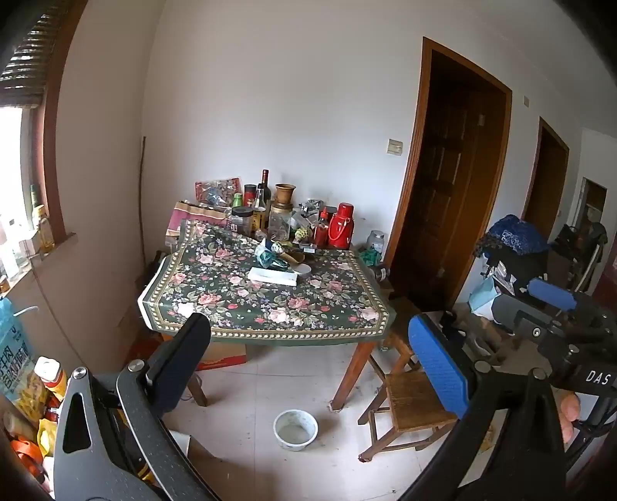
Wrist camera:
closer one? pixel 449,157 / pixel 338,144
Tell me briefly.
Pixel 338,144 is nearer.

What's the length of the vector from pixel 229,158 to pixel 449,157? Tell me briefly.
My estimate is 1.806 m.

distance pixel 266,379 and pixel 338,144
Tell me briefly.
About 1.327 m apart.

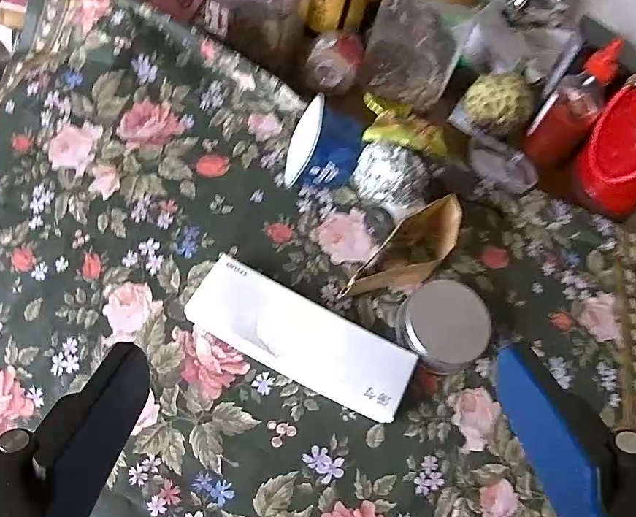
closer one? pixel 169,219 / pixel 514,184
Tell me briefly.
Pixel 169,219 is nearer.

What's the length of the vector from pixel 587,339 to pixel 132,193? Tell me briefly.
My estimate is 0.418 m.

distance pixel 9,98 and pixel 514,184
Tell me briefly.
About 0.500 m apart.

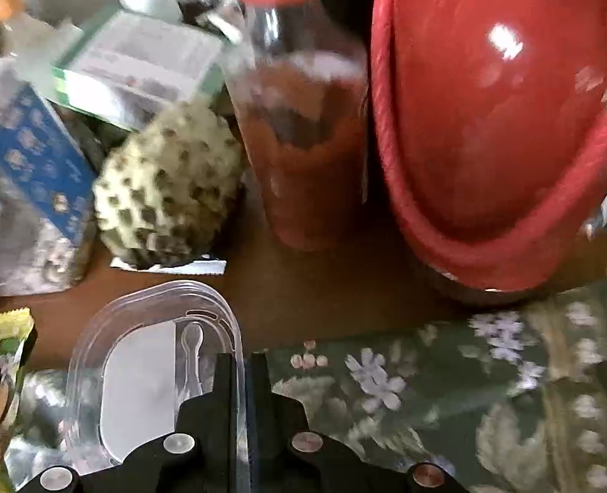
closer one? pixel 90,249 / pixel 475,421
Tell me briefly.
Pixel 475,421 is nearer.

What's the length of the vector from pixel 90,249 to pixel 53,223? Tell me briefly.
My estimate is 0.035 m.

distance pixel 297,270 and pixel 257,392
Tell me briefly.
About 0.106 m apart.

